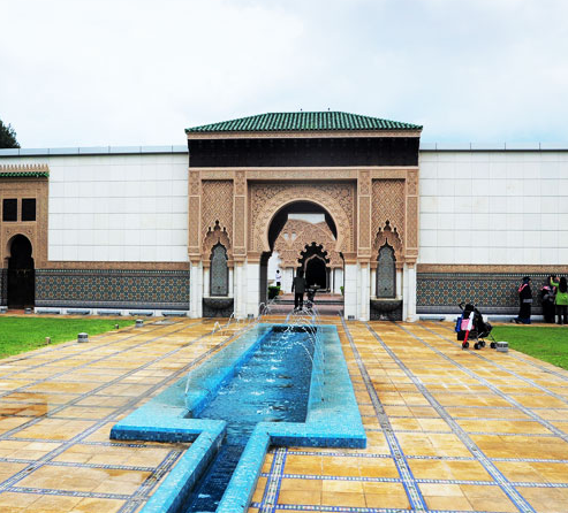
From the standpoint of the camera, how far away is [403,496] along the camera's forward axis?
2477 mm

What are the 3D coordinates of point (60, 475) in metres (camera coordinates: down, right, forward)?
(1.17, -1.19, 2.67)

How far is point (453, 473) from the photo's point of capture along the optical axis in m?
2.78

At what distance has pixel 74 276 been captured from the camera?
12451 mm

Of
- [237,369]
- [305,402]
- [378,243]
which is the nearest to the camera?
[305,402]

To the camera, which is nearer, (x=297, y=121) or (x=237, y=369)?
(x=237, y=369)

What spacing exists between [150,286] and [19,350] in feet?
18.1

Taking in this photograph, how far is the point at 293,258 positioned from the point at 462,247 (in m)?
12.3

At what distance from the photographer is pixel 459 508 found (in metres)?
2.35

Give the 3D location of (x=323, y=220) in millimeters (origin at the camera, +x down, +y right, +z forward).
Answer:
(-1654, 1786, 23210)

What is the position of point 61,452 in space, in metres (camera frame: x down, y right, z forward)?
(1.18, -1.34, 3.02)

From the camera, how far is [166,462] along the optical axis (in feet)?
9.44

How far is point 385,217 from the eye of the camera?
1156 cm

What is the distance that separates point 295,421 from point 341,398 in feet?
1.58

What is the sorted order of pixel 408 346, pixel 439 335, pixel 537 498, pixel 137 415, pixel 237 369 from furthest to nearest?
pixel 439 335
pixel 408 346
pixel 237 369
pixel 137 415
pixel 537 498

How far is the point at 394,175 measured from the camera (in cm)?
1151

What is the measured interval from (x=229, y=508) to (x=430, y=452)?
1.47m

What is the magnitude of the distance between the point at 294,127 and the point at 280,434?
9.47 meters

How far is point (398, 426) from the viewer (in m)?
3.63

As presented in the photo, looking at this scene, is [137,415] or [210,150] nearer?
[137,415]

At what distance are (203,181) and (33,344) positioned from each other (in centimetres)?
585

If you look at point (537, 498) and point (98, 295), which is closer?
point (537, 498)

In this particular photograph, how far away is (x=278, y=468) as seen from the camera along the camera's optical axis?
9.35ft
